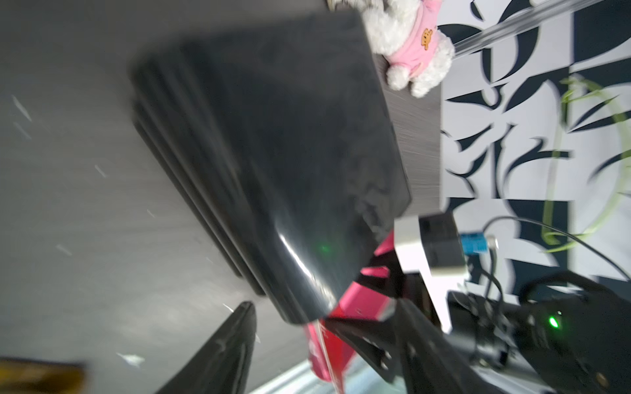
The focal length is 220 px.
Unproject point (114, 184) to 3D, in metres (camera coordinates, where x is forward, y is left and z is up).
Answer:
(0.226, 0.213, 0.005)

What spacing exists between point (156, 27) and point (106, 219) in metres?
0.206

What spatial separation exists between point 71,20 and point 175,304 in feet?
0.946

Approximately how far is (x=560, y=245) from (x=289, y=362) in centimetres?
73.1

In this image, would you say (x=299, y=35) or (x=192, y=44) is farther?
(x=299, y=35)

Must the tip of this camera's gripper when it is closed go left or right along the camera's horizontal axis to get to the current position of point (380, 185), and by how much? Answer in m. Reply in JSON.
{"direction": "right", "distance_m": 0.056}

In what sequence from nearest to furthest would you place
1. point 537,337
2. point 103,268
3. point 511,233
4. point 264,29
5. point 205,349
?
point 205,349
point 264,29
point 537,337
point 103,268
point 511,233

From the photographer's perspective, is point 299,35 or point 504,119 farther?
point 504,119

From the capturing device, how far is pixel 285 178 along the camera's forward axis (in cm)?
14.9

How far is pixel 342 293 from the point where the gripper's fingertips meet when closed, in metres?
0.090

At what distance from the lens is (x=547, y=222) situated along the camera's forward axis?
0.600 meters

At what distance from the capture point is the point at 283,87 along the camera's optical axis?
14.7 centimetres

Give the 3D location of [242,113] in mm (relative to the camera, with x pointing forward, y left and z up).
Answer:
(131, 47, 43)

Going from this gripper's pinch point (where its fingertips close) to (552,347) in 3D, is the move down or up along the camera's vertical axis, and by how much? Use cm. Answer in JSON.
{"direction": "down", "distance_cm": 5.1}

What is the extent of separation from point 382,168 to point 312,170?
83mm

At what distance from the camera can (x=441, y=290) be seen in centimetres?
17.2

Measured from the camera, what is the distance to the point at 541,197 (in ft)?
2.000

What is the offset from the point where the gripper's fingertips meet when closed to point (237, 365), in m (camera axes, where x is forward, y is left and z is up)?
(-0.009, 0.033, -0.015)

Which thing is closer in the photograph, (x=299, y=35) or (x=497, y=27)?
(x=299, y=35)

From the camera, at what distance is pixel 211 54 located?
120 mm

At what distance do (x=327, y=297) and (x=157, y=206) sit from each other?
0.703 feet

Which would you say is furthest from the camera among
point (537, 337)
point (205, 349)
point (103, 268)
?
point (103, 268)

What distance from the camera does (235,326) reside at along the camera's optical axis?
8.3 cm

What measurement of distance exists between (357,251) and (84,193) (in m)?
0.266

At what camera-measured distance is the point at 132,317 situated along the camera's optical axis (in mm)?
234

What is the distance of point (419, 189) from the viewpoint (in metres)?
0.634

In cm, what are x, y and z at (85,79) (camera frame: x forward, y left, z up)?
(21.4, 23.0, 10.0)
